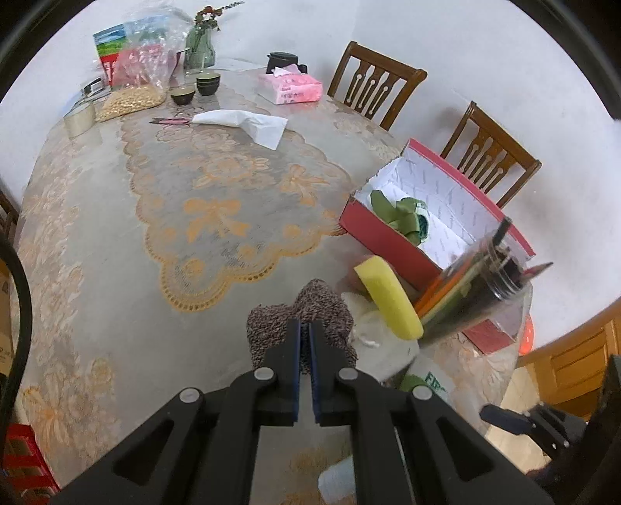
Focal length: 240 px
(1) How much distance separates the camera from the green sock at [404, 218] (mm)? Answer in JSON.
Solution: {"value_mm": 266}
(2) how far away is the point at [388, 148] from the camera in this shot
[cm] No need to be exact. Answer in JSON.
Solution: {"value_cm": 45}
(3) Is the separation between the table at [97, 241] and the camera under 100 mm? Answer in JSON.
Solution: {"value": false}
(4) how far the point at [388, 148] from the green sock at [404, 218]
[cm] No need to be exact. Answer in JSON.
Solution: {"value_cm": 28}
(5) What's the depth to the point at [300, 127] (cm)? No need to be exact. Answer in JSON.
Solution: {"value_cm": 41}
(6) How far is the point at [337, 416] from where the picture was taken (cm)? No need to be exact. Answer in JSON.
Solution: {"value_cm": 7}
